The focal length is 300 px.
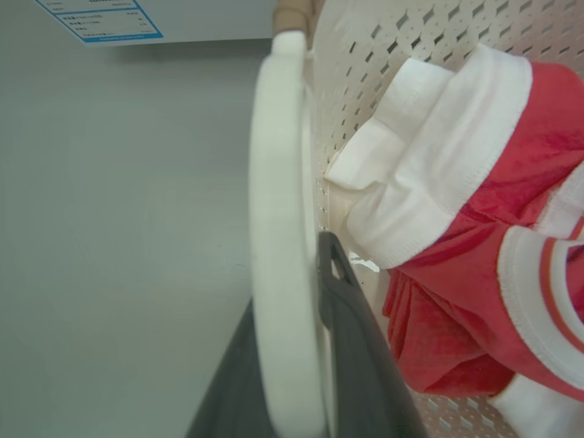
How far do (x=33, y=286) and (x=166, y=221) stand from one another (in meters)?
0.12

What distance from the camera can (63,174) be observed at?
0.25m

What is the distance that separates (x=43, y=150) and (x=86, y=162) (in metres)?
0.04

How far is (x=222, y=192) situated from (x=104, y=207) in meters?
0.10

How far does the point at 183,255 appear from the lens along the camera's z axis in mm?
242

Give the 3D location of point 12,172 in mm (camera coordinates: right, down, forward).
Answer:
(-233, -39, 253)

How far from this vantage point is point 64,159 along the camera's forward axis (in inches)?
9.97

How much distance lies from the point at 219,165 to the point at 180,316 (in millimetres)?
123

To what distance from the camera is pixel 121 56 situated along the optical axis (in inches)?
10.18

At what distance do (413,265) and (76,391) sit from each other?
27.4cm

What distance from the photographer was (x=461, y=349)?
0.14 m

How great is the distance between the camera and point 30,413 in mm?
232

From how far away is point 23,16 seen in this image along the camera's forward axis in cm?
26.1

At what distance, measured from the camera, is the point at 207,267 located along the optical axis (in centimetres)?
23.2

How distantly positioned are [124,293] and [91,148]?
4.85 inches

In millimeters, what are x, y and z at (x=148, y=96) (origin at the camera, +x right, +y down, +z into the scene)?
(-119, -102, 256)

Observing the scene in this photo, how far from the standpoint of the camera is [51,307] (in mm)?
243

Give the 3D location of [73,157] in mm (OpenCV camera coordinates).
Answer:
(-180, -51, 253)
